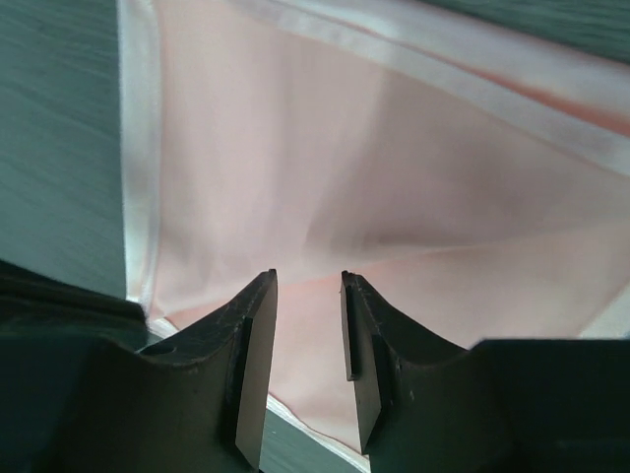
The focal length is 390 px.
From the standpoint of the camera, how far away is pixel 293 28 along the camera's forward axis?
0.15 metres

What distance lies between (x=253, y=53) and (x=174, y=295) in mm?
167

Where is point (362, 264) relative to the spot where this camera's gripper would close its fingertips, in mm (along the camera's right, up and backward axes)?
(24, 5, -32)

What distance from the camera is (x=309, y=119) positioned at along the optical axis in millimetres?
165

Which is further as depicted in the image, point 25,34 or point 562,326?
point 25,34

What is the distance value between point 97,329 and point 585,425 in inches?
7.43

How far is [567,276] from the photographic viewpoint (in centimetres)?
14.1

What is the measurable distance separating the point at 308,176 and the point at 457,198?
0.215 ft

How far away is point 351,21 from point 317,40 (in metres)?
0.02

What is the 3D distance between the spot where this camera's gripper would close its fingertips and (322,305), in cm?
5.8

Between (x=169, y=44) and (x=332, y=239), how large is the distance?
12.2 centimetres

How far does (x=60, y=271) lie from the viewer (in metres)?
0.33

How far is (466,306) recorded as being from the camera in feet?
0.54

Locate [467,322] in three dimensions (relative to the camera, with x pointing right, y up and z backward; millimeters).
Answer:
(66, -38, -168)

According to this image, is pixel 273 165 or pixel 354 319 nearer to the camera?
pixel 354 319

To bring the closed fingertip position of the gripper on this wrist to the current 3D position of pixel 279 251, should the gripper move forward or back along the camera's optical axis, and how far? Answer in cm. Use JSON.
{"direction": "forward", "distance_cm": 5.3}

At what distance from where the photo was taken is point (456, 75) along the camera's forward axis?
0.434 ft

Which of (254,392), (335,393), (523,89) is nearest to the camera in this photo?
(254,392)

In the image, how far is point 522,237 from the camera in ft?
0.47

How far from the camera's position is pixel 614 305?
13.7cm

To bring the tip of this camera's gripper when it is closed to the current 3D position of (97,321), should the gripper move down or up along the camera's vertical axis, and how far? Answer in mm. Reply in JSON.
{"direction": "down", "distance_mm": 21}

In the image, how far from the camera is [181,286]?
9.96 inches

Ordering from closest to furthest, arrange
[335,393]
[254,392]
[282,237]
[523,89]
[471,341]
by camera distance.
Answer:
[254,392] < [523,89] < [471,341] < [282,237] < [335,393]

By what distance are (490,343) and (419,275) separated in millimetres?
140

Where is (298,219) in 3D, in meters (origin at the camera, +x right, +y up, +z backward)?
(-0.009, 0.008, -0.189)

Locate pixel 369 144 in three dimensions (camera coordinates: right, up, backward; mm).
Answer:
(22, 37, -157)

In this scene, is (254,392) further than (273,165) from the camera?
No
